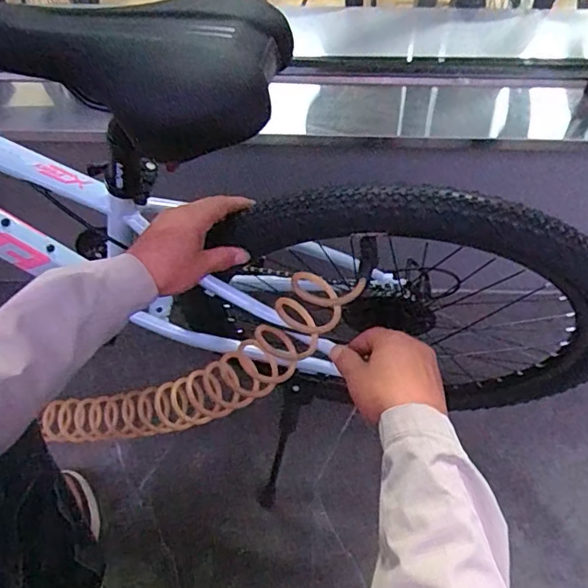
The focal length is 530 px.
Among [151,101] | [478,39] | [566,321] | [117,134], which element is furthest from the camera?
[478,39]

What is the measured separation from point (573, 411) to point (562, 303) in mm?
461

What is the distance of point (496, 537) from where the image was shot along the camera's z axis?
1.327ft

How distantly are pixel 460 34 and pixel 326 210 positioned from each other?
0.73 meters

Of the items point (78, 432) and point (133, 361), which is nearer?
point (78, 432)

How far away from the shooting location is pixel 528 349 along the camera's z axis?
2.461 ft

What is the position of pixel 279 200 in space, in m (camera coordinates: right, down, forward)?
(-0.015, -0.099, 0.564)

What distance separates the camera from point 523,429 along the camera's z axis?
3.228ft

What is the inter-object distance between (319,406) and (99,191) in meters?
0.60

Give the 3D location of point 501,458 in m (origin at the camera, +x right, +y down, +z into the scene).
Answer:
(0.369, 0.292, 0.961)

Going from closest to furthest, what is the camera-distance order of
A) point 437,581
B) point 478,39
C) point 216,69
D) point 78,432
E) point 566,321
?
point 437,581 < point 216,69 < point 566,321 < point 78,432 < point 478,39

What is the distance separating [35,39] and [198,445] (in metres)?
0.73

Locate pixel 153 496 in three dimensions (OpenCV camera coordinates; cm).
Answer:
(-23.9, 34.4, 92.1)

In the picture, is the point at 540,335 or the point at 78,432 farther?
the point at 78,432

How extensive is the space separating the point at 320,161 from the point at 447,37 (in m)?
0.42

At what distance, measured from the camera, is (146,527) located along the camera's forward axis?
0.90 meters

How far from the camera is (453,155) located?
859 millimetres

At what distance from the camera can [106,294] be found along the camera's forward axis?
491 mm

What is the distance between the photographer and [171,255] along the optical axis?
531 millimetres

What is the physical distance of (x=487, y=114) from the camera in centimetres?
95.0

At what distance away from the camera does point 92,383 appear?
1.07 metres

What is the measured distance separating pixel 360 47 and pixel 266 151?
0.37 metres

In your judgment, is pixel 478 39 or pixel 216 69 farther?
pixel 478 39
